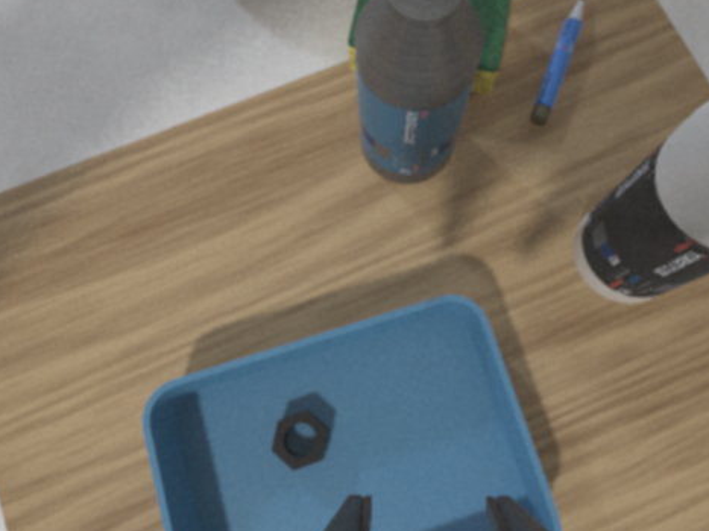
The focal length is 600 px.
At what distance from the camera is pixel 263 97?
361mm

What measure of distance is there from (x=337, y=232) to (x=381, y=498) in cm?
14.3

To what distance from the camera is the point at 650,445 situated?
0.304m

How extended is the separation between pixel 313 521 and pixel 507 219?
19.2 cm

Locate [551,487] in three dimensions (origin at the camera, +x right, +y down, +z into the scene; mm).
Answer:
(101, 114, 301)

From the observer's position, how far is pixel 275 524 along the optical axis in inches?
11.77

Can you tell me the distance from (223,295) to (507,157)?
0.181m

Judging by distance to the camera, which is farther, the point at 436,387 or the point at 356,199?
the point at 356,199

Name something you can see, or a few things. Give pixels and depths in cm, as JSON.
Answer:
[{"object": "pen", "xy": [557, 65], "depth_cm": 34.8}, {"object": "tray", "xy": [386, 424], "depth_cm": 30.9}, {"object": "nut", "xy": [284, 449], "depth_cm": 29.4}]

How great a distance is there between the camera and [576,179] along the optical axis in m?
0.341

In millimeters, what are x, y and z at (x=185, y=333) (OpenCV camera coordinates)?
(-91, 37, 327)

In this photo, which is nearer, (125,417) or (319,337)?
(319,337)

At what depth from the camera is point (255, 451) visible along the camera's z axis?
1.010ft

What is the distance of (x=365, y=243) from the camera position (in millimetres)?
336

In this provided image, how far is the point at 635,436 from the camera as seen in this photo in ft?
1.002

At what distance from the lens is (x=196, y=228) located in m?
0.342

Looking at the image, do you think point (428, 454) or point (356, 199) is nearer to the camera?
point (428, 454)

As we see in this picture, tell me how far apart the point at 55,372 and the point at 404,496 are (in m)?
0.195
